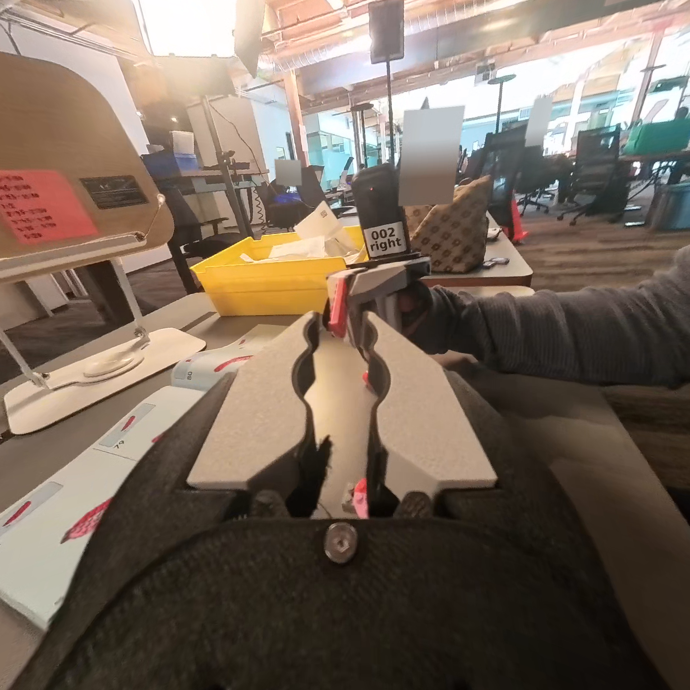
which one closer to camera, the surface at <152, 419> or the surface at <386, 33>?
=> The surface at <152, 419>.
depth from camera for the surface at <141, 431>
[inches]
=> ~11.3 inches.
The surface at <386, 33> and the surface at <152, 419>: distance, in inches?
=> ~116.6 inches.
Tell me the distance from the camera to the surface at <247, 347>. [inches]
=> ~17.1 inches.
